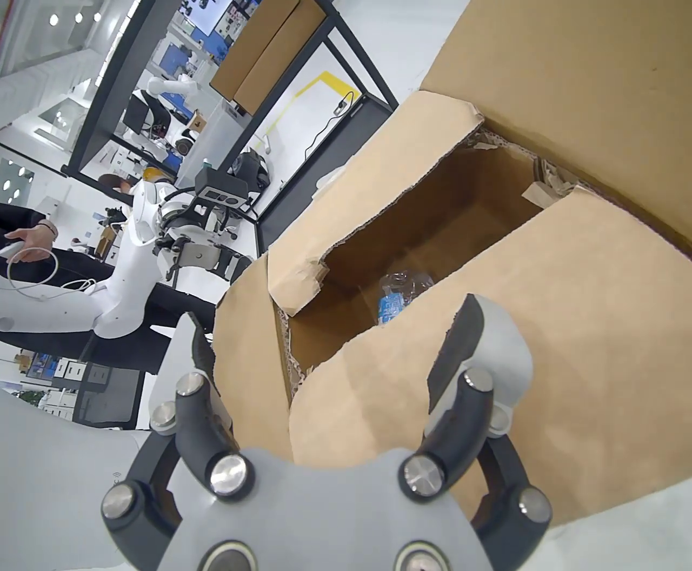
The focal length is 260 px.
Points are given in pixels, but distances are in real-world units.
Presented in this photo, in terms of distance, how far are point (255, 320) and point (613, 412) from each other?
10.71 inches

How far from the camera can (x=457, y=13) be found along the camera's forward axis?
59.55 inches

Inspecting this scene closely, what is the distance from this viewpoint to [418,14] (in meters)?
1.77

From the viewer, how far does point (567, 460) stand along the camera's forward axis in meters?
0.10

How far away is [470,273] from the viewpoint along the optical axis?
13.8 centimetres

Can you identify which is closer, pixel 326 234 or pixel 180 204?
pixel 326 234

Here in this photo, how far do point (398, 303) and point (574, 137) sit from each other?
196mm

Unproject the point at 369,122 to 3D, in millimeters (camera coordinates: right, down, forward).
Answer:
(102, -574, 905)

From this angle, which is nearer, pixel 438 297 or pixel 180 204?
pixel 438 297

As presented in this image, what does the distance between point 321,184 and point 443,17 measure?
2.20 m

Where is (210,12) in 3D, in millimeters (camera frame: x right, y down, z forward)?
(-1480, -3127, 2701)

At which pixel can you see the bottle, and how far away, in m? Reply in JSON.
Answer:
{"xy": [398, 297], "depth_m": 0.291}

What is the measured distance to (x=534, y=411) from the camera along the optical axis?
0.342 ft

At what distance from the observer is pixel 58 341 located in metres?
0.58

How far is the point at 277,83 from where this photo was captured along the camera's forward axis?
65.8 centimetres

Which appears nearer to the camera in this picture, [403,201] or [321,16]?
[403,201]

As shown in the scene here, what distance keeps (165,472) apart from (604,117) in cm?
22.8

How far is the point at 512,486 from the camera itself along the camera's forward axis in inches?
2.62
